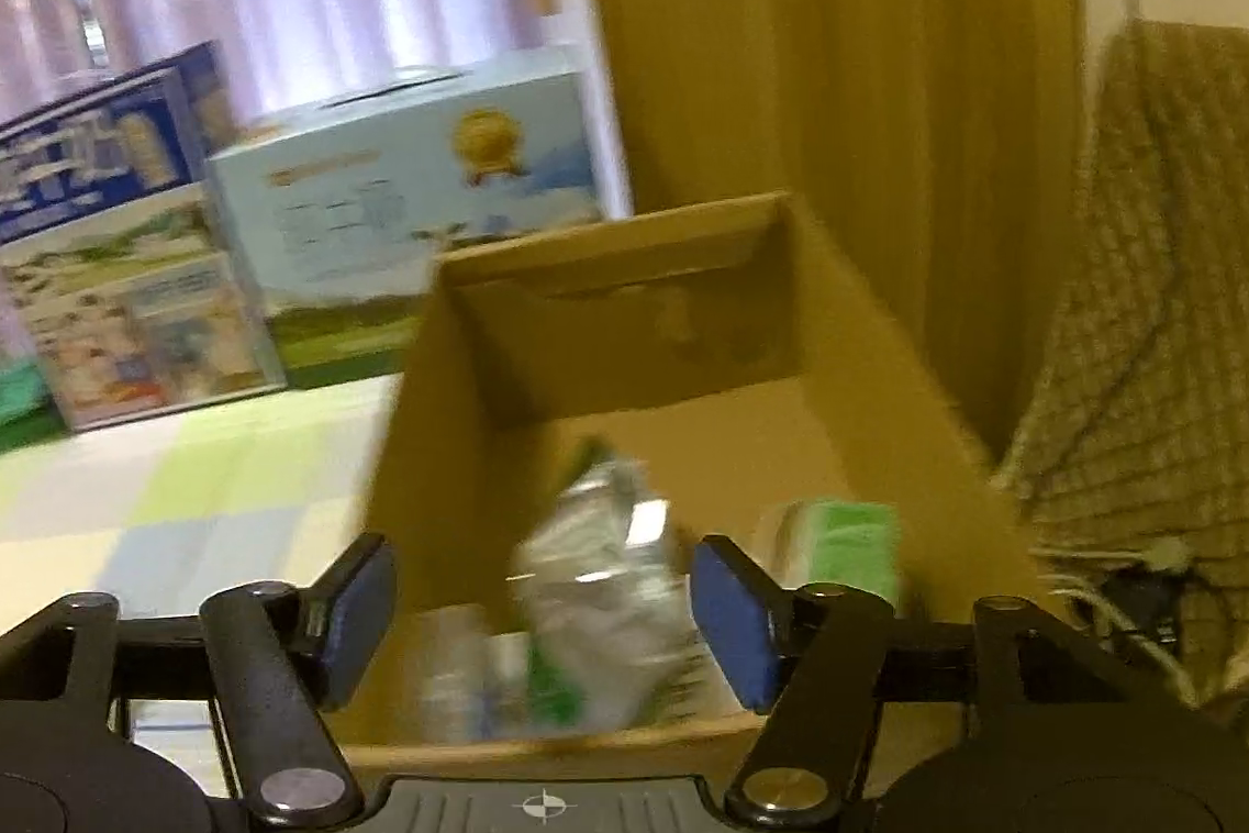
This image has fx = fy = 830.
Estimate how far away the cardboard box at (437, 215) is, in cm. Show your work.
True span ≈ 26.0 cm
Endpoints: (246, 265), (594, 175)
Span in the image = √((594 − 246)² + (265 − 175)²) = 359 px
Distance from the camera = focal length × true span ÷ span in the image = 830 × 26.0 ÷ 359 = 60.1 cm
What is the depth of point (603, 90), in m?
0.665
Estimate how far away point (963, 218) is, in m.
0.743
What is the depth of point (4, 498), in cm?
57.9
